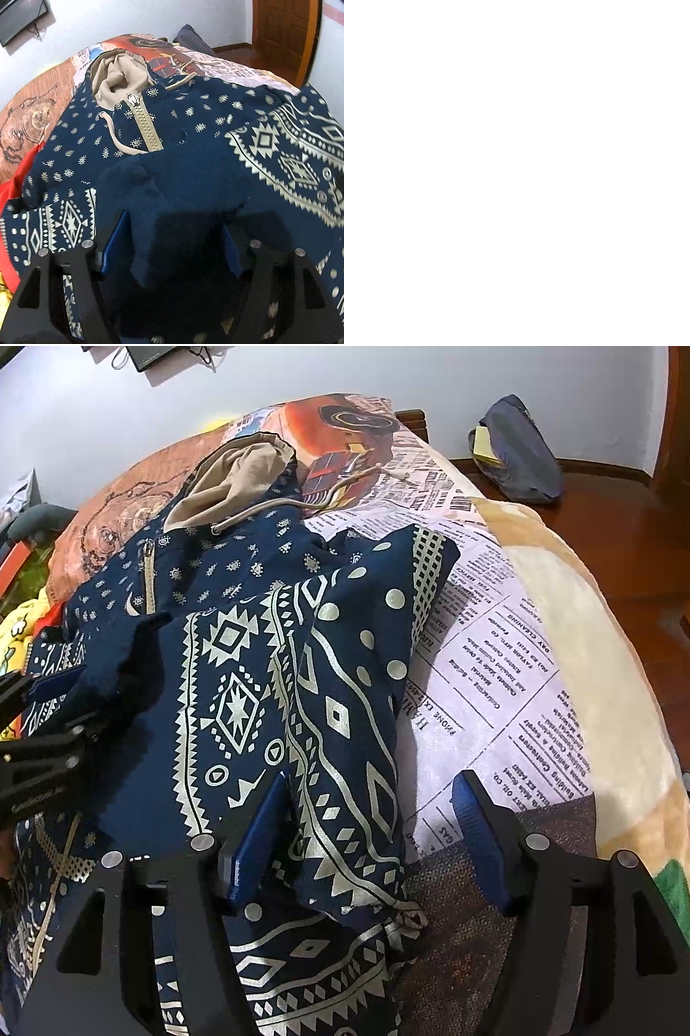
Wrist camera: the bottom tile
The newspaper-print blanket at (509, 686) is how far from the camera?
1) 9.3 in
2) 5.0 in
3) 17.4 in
2

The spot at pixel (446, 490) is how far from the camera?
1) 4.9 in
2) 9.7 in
2

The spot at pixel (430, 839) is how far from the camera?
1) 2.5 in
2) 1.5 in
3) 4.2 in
3

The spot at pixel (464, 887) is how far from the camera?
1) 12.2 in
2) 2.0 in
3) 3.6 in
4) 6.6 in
3

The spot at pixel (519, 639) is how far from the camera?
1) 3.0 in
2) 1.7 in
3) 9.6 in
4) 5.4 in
4

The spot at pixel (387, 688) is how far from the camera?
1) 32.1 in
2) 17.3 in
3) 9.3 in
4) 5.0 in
4

